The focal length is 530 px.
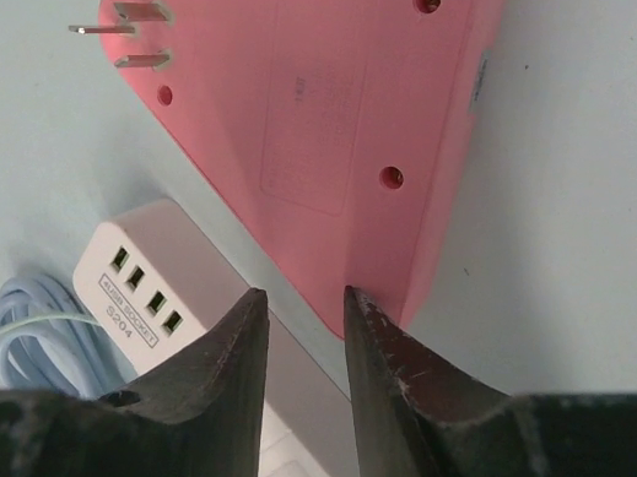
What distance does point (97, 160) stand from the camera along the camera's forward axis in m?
0.23

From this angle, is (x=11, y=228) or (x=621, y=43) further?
(x=11, y=228)

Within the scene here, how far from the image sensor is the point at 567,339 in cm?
15.2

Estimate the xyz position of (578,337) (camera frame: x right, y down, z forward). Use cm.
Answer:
(7.4, 2.8, 15.0)

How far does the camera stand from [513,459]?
3.8cm

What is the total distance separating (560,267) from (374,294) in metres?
0.05

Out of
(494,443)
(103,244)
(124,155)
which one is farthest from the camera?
(124,155)

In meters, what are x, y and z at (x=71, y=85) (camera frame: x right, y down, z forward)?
(-0.105, -0.065, 0.221)

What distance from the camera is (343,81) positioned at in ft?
0.44

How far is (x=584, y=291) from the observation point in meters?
0.14

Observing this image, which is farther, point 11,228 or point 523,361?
point 11,228

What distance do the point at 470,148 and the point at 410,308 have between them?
48 millimetres

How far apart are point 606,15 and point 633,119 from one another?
0.03 meters

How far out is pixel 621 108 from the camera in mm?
128

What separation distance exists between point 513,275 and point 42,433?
5.58 inches

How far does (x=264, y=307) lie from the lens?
0.13m

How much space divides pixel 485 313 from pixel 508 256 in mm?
20

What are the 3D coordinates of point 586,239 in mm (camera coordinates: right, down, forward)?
(71, 0, 141)

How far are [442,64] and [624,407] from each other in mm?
99

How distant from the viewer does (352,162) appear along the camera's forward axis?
0.454 ft

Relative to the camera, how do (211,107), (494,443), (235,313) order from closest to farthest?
(494,443) < (235,313) < (211,107)

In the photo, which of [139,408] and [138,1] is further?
[138,1]

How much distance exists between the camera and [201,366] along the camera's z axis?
8.9cm
